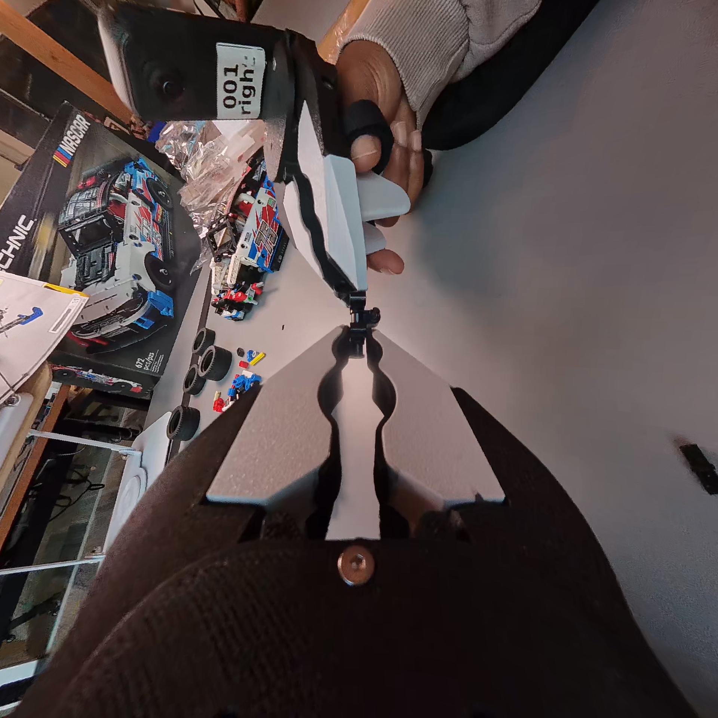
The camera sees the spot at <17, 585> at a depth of 111 centimeters.
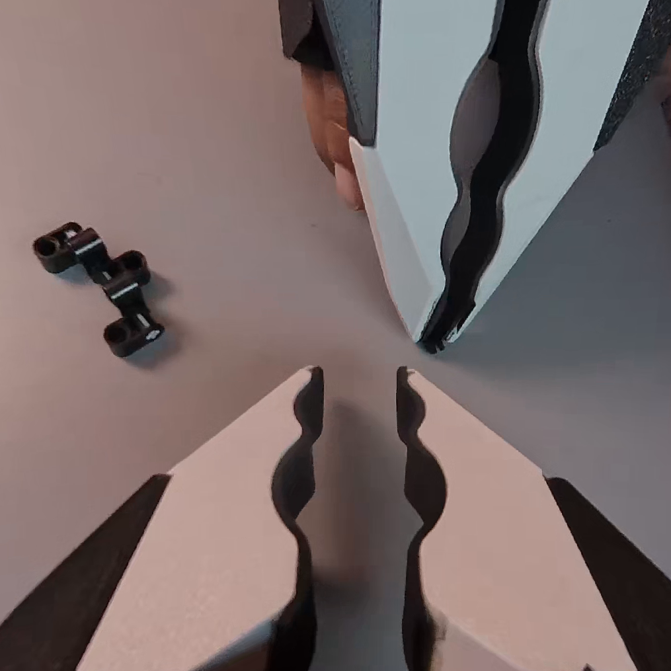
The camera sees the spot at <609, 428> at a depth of 17 centimeters.
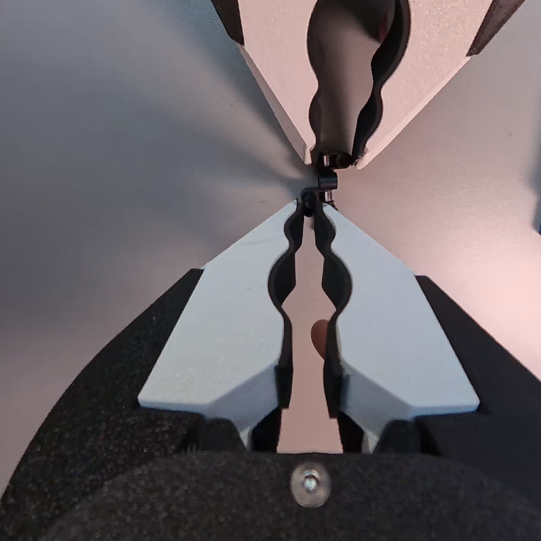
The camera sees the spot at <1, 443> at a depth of 23 centimeters.
